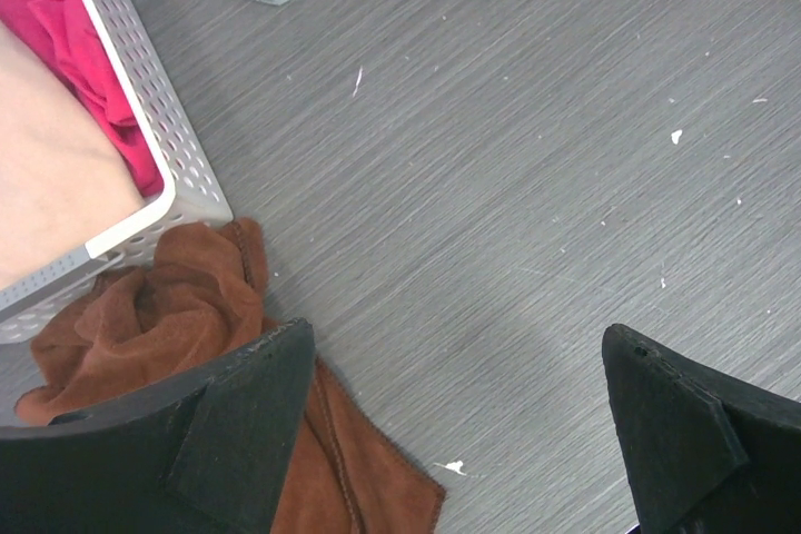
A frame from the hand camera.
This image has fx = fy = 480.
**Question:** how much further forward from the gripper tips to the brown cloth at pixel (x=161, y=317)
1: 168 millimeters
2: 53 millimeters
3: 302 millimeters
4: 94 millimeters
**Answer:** 4

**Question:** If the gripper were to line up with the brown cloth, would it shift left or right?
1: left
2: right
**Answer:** 1

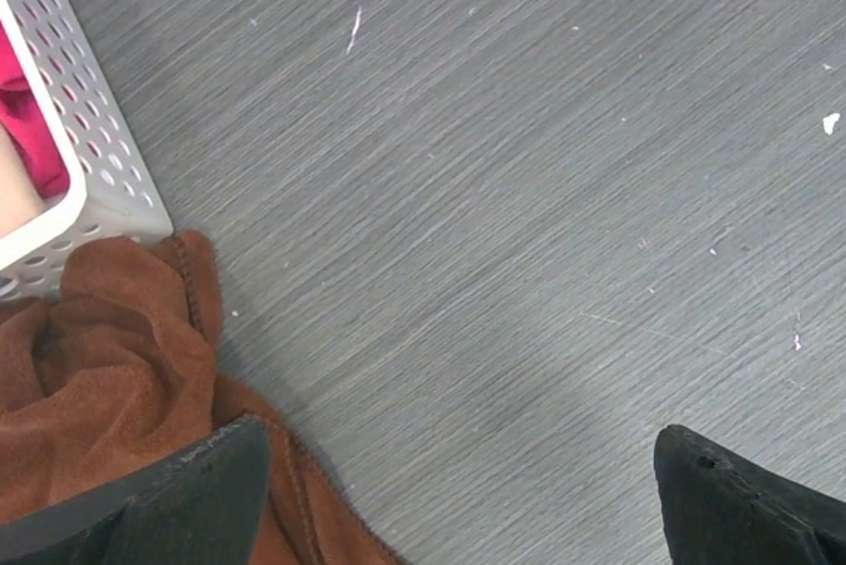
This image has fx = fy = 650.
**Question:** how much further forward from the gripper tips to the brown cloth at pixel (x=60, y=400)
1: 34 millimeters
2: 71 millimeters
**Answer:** 2

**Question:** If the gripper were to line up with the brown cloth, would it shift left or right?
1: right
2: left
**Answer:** 2

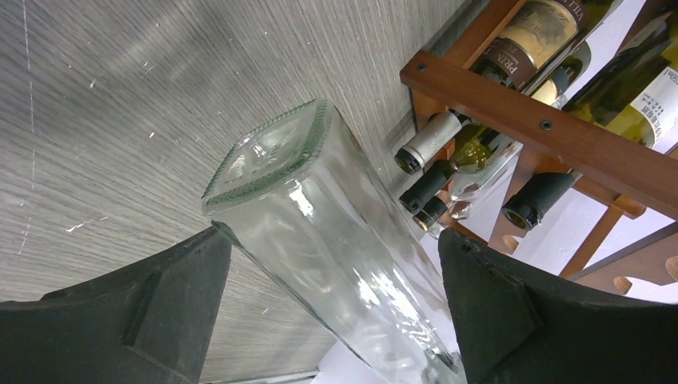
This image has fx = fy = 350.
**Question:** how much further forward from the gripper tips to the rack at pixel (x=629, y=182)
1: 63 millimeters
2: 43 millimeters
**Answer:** 1

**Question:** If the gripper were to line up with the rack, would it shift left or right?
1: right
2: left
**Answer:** 1

